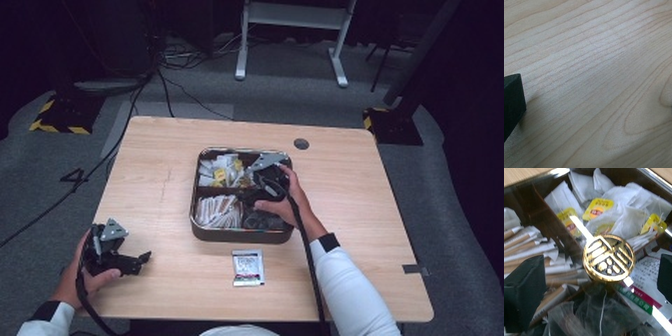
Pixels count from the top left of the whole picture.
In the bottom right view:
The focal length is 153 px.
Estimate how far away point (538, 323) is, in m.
0.102
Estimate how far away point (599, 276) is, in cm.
8.9
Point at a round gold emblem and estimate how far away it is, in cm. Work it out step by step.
Pixel: (608, 258)
Edges: (582, 258), (634, 258)
Size in pixels = 634 − 582 = 52 px
Real size ≈ 3.2 cm
Depth = focal length × real size ÷ size in pixels = 153 × 3.2 ÷ 52 = 9.4 cm
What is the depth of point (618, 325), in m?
0.101
